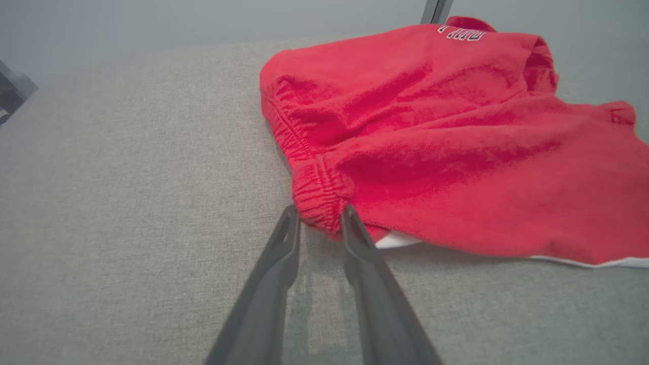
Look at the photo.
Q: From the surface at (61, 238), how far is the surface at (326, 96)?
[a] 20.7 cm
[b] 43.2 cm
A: a
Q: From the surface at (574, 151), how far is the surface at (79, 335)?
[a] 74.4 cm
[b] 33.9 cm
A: b
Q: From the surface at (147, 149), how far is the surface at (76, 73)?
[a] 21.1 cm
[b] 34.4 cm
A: a
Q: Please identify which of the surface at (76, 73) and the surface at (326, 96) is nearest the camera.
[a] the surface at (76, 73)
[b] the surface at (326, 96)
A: b
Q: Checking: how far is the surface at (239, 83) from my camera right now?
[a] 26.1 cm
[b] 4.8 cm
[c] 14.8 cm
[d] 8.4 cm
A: a
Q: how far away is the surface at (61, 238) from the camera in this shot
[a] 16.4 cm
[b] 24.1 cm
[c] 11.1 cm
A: a
